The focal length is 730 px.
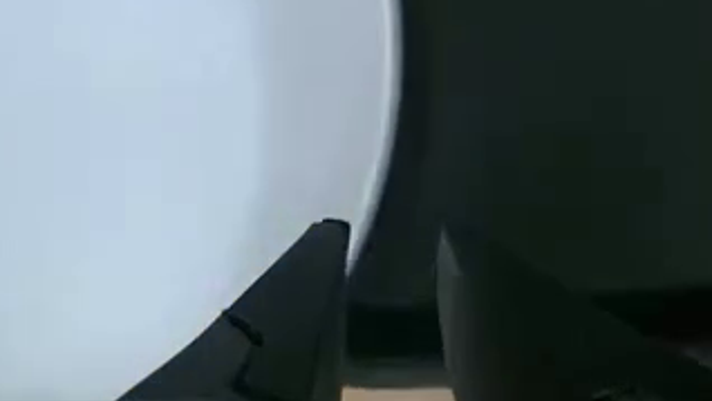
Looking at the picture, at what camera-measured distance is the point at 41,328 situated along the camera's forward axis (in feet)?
0.87

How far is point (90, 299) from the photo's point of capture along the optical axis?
262 mm

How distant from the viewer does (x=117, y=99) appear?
0.26 m

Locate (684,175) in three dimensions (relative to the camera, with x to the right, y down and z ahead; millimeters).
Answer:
(104, -8, 235)

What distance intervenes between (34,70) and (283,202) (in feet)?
0.36

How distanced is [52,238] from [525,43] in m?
0.18

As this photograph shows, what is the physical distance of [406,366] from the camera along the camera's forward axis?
254 millimetres

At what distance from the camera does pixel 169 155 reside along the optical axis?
25.9 centimetres

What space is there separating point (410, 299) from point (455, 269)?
15.9cm

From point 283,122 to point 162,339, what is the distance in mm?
87

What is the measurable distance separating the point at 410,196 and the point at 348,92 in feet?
0.14

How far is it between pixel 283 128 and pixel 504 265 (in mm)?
160

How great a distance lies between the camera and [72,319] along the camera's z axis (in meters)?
0.27

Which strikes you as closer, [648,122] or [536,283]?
[536,283]

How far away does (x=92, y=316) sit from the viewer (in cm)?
26.1

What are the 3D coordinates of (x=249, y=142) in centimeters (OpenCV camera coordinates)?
(-3.7, -2.0, 24.9)

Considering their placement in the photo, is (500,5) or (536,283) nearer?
(536,283)

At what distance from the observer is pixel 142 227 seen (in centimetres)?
26.2

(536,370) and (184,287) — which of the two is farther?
(184,287)

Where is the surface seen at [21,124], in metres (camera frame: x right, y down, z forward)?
(-0.126, -0.029, 0.268)

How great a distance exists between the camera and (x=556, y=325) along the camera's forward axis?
76mm
